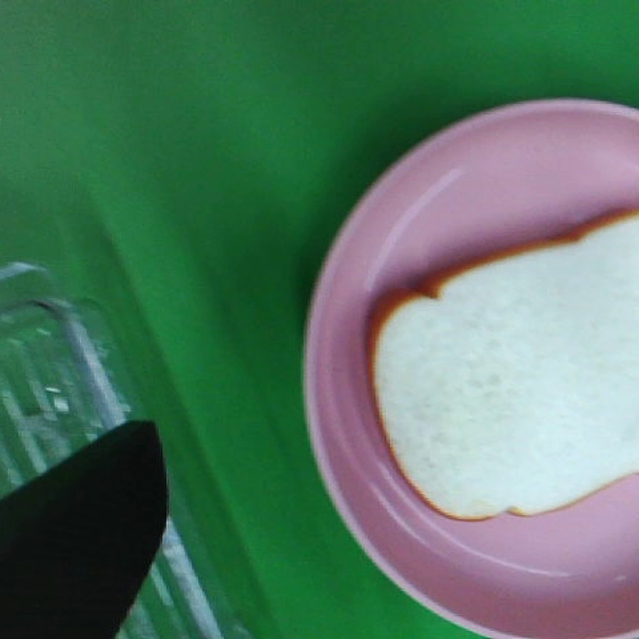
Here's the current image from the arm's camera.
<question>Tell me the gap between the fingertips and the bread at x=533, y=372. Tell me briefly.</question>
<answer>About 14.1 centimetres.</answer>
